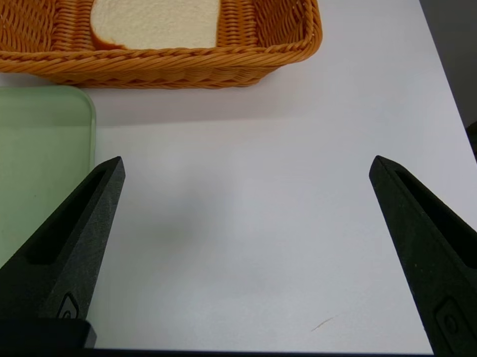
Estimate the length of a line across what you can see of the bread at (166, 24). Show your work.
True size ≈ 12.8 cm
Endpoints: (90, 24), (217, 24)
Size in pixels = 217 - 90 = 127 px
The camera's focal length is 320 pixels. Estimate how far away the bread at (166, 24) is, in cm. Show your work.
Depth = focal length * true size / size in pixels = 320 * 12.8 / 127 = 32.3 cm
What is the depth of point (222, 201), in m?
0.312
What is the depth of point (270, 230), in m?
0.307
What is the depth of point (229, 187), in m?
0.318
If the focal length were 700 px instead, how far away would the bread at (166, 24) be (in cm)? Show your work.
Depth = focal length * true size / size in pixels = 700 * 12.8 / 127 = 70.6 cm
